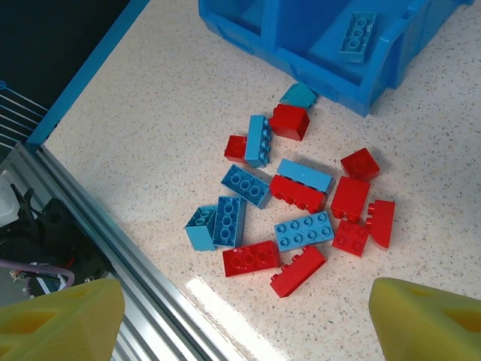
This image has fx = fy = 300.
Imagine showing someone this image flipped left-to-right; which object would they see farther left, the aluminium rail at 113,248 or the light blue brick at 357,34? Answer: the light blue brick
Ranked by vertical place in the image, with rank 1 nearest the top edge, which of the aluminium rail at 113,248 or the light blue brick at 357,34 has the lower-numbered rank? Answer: the light blue brick
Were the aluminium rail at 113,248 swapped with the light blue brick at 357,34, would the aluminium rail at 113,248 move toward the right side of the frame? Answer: yes
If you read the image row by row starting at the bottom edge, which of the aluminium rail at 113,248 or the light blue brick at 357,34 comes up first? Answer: the aluminium rail
